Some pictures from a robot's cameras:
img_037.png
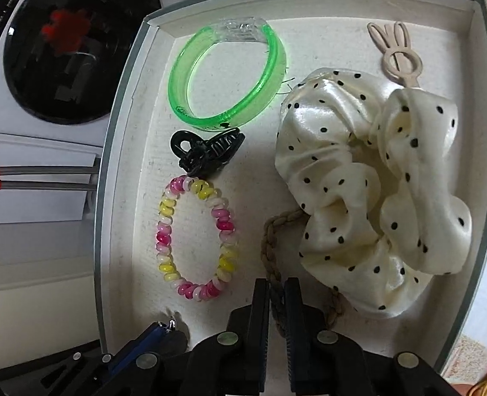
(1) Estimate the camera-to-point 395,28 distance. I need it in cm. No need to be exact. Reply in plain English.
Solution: 10 centimetres or so.
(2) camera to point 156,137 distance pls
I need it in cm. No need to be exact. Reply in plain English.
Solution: I'd say 18 centimetres.
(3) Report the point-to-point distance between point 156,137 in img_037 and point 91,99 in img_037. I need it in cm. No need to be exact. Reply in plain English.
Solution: About 65 centimetres apart.
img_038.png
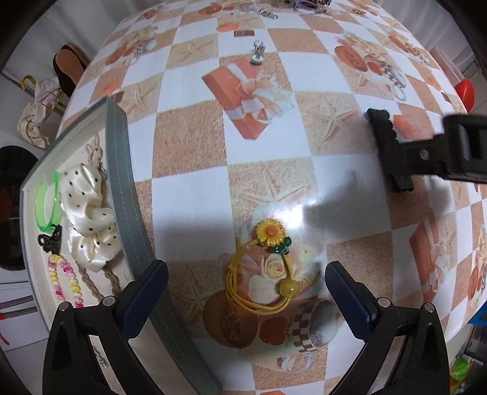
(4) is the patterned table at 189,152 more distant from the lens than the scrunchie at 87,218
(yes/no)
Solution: yes
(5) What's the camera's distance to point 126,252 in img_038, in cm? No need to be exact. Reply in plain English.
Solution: The camera is 10 centimetres from point 126,252 in img_038.
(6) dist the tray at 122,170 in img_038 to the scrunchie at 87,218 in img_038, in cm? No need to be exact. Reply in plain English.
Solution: My estimate is 5 centimetres.
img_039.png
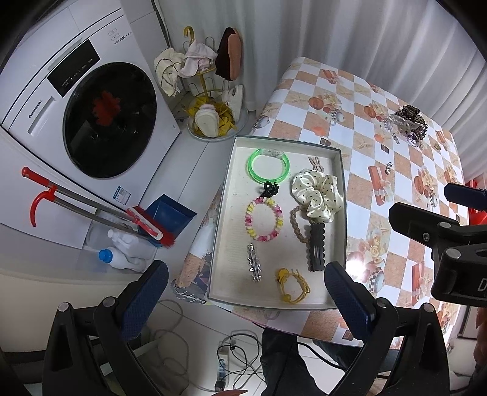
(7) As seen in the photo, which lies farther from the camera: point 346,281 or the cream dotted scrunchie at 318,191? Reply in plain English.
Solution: The cream dotted scrunchie at 318,191.
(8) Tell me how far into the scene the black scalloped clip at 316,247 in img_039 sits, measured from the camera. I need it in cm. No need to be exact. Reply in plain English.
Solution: Depth: 29 centimetres.
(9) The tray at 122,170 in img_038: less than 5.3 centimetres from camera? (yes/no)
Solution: no
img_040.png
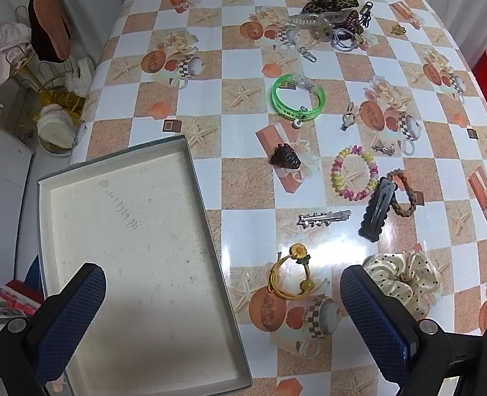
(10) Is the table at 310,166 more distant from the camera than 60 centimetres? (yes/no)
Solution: no
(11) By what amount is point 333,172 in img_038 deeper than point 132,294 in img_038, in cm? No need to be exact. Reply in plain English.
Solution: Close to 6 centimetres.
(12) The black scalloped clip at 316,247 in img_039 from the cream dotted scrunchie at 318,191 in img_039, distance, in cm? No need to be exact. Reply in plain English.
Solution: About 9 centimetres.
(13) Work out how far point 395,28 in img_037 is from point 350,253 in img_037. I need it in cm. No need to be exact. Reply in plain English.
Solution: Just about 12 centimetres.
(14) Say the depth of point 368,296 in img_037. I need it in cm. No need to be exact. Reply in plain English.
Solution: The camera is 8 centimetres from point 368,296 in img_037.
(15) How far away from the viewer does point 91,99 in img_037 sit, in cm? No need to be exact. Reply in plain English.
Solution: Around 64 centimetres.
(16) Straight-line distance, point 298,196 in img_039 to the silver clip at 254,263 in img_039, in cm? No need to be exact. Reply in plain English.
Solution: Looks like 14 centimetres.
